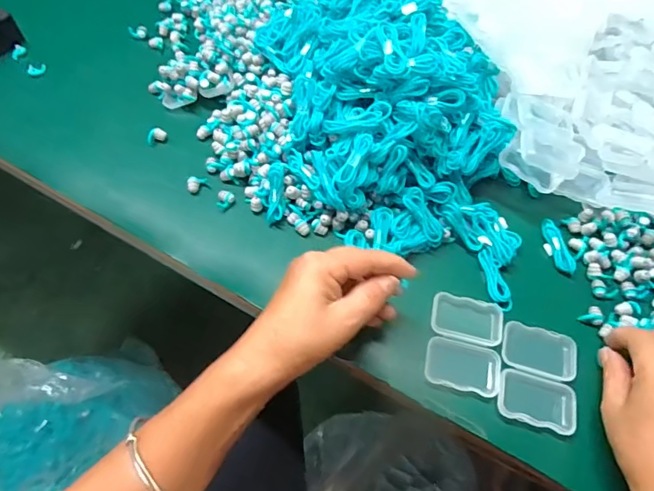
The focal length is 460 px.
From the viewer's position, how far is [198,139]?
465 millimetres

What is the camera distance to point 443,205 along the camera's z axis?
41.6cm

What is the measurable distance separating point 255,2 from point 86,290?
0.969 m

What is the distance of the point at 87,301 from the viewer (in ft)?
3.960

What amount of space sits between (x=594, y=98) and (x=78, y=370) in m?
0.892

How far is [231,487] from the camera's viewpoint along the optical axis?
1.449 feet

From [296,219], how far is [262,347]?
0.507ft

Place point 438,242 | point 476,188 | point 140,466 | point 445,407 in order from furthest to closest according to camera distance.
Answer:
point 476,188
point 438,242
point 445,407
point 140,466

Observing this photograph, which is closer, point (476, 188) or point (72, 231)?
point (476, 188)

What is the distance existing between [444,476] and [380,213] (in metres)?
0.693

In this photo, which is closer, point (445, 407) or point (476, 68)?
point (445, 407)

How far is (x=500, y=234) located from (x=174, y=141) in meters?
0.326

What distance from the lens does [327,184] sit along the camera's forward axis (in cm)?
39.1

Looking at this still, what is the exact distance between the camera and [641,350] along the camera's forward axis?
0.314 metres

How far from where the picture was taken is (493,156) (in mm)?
421

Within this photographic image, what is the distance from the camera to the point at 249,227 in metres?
0.421

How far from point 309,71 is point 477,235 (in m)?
0.212

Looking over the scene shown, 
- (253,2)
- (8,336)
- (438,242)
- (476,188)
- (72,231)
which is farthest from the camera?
(72,231)

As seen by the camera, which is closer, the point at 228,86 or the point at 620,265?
the point at 620,265

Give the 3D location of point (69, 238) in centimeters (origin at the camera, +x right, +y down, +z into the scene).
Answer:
(-71.0, -1.9, 128.1)

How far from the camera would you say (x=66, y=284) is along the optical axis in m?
1.213

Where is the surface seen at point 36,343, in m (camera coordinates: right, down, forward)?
(-0.696, 0.235, 1.115)

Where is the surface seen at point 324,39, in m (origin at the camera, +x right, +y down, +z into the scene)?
(-0.003, -0.191, 0.432)
